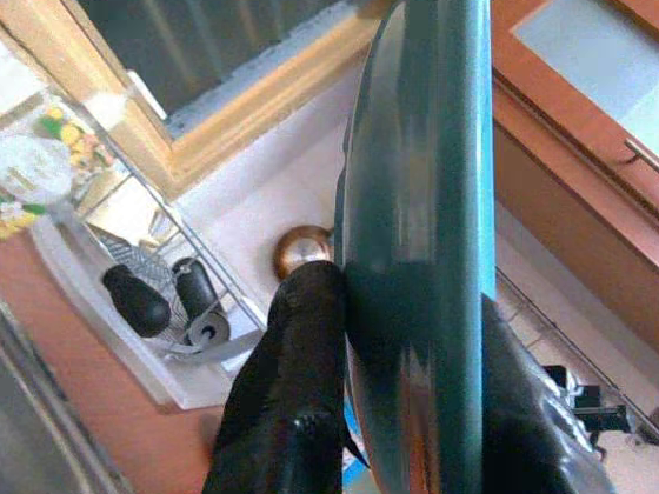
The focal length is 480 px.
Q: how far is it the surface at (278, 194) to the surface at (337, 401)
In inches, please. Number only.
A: 36.1
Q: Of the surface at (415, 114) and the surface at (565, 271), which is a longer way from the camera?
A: surface at (565, 271)
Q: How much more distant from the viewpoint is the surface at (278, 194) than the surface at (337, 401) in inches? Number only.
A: 35.6
